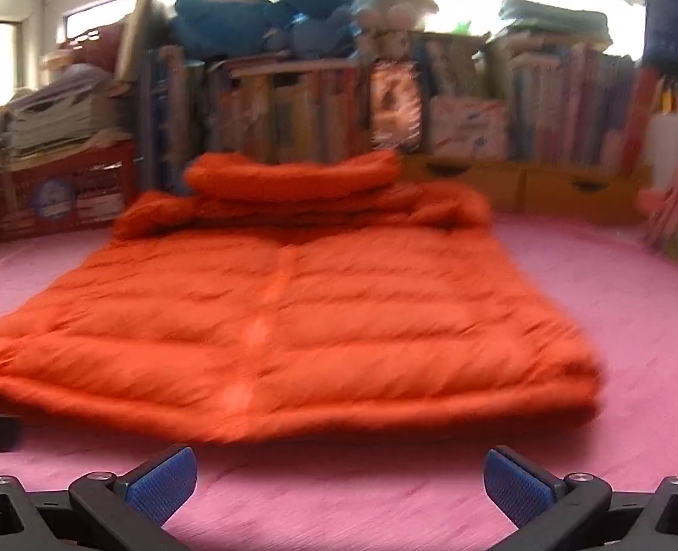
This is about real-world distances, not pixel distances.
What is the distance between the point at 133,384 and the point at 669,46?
872 millimetres

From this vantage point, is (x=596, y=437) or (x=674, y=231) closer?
(x=596, y=437)

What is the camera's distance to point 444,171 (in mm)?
663

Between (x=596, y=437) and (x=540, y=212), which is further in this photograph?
(x=540, y=212)

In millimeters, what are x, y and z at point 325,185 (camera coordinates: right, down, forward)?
(-14, -93, 462)

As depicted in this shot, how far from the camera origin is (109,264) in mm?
410

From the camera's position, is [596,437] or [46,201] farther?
[46,201]

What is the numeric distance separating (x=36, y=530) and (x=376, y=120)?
68.6cm

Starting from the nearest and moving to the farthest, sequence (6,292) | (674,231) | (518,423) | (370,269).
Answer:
(518,423), (370,269), (6,292), (674,231)

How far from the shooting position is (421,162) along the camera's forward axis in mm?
662

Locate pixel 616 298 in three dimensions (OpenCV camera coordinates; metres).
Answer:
(0.271, 0.013, 0.385)

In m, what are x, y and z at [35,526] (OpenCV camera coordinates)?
(-0.054, 0.041, 0.056)

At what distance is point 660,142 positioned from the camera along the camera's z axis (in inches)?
23.17

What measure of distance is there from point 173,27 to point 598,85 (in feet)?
2.286

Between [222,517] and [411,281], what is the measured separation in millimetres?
213

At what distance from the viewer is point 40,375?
0.697 ft

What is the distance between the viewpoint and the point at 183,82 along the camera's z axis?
0.643 metres

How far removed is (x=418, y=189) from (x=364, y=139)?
7.45 inches

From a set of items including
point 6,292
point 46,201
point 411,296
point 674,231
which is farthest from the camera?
point 46,201

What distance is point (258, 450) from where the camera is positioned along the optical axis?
19.9cm

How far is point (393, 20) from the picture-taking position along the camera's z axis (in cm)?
64.7

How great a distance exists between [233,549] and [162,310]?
0.167m

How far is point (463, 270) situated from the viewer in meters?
0.364
